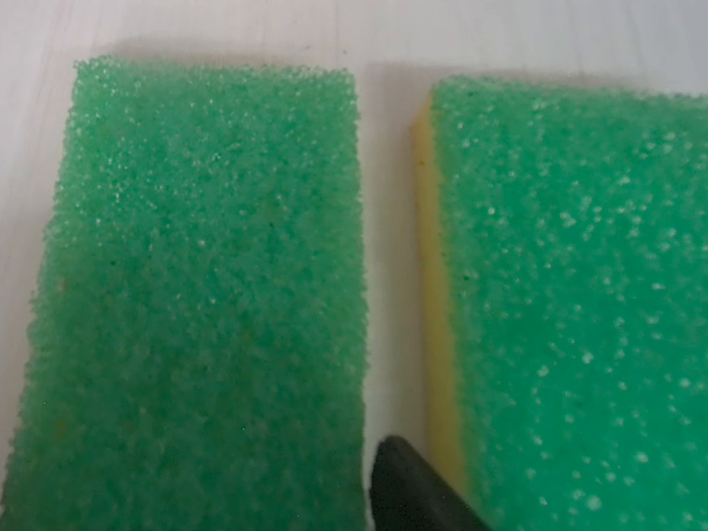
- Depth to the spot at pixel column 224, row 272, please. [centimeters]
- about 10.5 cm
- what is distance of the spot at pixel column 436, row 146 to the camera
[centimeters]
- about 12.8 cm
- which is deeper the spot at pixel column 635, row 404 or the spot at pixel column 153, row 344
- the spot at pixel column 635, row 404
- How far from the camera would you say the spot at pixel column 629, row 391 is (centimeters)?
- about 12.0 cm
